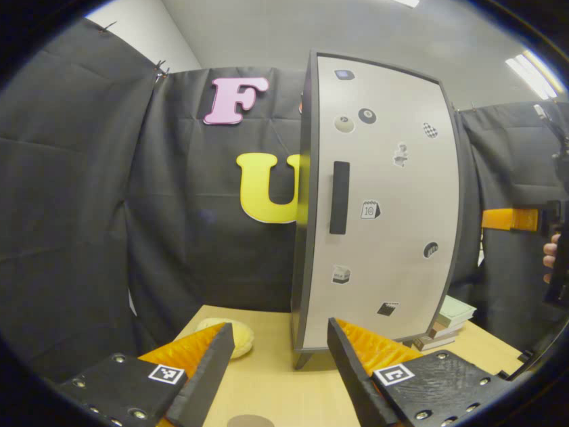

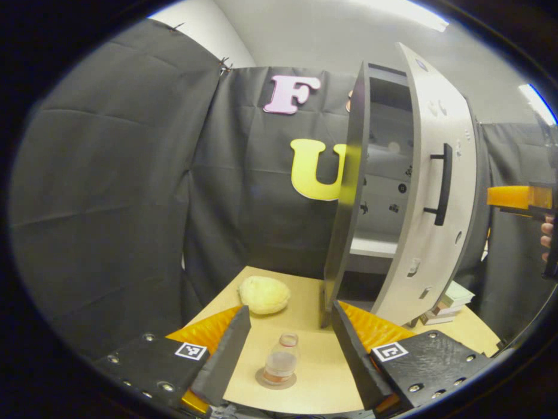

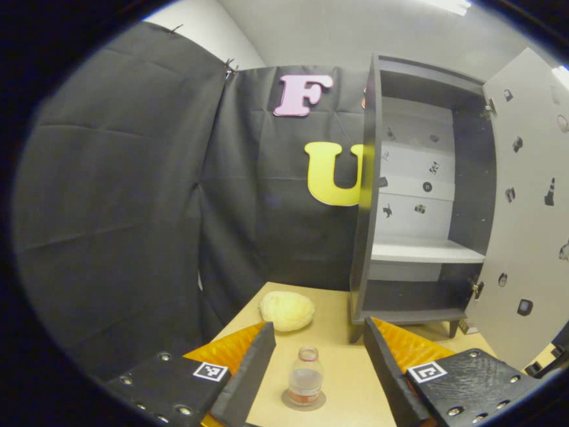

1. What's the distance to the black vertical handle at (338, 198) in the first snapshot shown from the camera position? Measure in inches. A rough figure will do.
16 inches
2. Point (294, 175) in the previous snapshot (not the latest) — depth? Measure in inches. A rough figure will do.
35 inches
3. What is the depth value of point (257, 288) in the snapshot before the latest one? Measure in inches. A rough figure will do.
24 inches
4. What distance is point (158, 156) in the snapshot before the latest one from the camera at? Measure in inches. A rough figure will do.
28 inches
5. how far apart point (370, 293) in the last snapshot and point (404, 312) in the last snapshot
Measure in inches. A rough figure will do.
6 inches
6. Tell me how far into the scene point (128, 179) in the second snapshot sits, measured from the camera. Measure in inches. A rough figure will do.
23 inches
